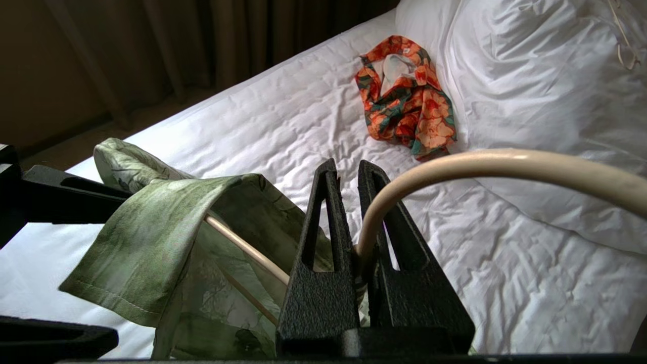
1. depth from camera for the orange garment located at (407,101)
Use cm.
88.1
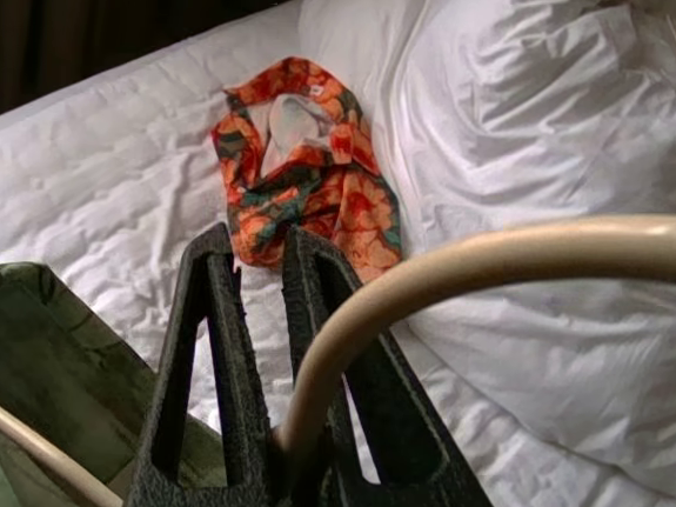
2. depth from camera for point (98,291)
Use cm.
94.6
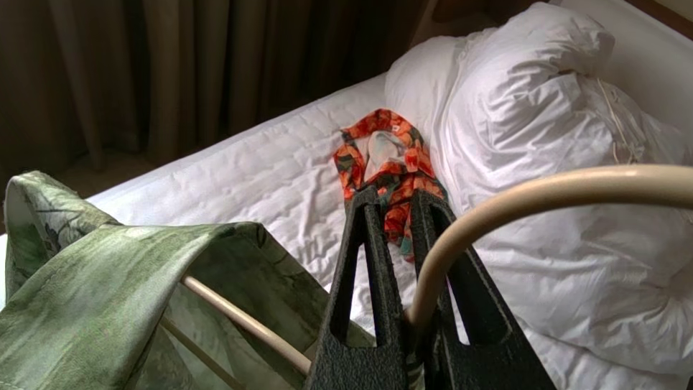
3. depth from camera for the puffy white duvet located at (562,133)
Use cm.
95.3
